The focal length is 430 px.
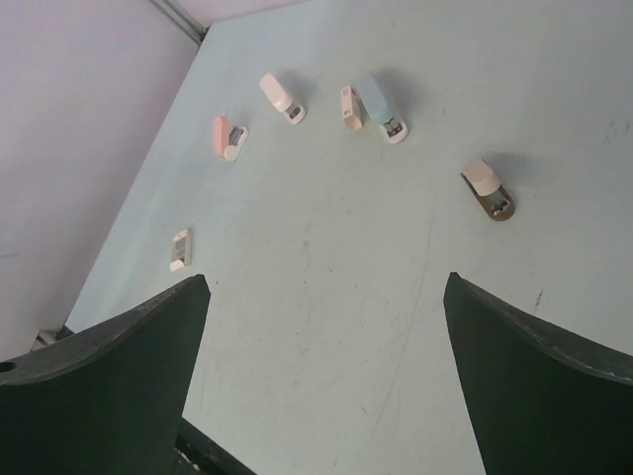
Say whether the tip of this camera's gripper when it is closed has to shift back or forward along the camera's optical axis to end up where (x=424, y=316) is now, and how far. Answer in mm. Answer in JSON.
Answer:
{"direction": "forward", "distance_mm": 280}

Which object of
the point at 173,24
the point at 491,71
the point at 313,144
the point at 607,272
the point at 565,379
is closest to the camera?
the point at 565,379

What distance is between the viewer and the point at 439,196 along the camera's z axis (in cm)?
46.9

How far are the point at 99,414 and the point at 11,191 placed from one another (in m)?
0.89

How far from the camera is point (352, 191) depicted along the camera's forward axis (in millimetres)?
542

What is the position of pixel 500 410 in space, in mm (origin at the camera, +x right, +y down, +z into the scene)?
(44, 41, 100)

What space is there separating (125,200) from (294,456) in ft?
2.32

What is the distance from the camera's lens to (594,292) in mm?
352

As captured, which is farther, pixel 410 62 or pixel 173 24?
pixel 173 24

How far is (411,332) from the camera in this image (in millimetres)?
430

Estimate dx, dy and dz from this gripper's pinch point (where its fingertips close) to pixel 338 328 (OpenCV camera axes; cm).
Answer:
(2.2, 8.5, 33.1)

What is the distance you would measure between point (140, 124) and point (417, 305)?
77.3 cm

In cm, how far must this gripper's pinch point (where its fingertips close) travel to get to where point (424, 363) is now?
30.1

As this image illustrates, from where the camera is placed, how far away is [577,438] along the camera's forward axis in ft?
0.23

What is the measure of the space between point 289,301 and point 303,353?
0.07m

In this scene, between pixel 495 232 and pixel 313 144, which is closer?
pixel 495 232

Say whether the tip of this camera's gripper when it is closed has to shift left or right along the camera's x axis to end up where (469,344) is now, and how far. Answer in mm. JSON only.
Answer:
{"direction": "right", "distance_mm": 41}

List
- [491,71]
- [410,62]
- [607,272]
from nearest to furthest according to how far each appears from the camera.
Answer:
[607,272] → [491,71] → [410,62]

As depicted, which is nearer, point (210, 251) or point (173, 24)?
point (210, 251)

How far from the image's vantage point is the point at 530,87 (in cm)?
45.4

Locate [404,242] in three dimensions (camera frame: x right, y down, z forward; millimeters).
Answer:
(98, 6, 473)

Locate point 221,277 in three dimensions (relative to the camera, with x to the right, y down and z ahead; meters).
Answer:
(-0.137, 0.058, 0.621)

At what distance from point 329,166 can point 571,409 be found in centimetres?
52.5

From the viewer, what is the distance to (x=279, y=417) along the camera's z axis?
0.48 metres

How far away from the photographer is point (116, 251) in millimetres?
817

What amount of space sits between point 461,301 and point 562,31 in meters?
0.47

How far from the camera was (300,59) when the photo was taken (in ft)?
2.33
